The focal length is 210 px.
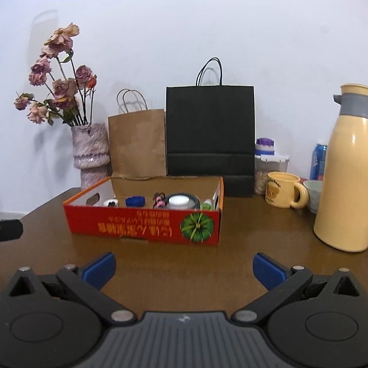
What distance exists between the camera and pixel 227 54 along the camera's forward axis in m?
0.612

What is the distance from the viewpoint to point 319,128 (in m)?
0.631

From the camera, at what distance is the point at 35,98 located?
74.0 centimetres

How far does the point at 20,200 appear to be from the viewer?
35.79 inches

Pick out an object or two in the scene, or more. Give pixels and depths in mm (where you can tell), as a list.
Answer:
- white disc [179,201]: 434 mm
- blue ribbed cap [135,201]: 546 mm
- green-topped bottle [207,205]
- yellow mug [283,194]: 512 mm
- tall jug [351,184]: 281 mm
- red cardboard box [142,227]: 378 mm

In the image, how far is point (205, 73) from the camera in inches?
25.32

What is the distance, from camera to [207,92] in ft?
1.845

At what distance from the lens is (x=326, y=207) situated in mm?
339

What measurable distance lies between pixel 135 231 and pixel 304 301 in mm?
361

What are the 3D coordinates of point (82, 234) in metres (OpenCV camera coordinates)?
(-0.224, 0.106, 0.416)

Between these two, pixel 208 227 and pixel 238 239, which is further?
pixel 238 239

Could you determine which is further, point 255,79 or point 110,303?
point 255,79

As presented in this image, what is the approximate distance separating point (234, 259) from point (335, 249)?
0.212 metres

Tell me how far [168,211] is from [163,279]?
0.118m

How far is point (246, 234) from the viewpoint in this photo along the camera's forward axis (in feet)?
1.323

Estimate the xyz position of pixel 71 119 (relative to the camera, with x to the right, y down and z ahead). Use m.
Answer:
(-0.383, -0.230, 0.625)

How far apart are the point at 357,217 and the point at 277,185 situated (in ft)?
0.823

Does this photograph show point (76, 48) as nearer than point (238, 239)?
No
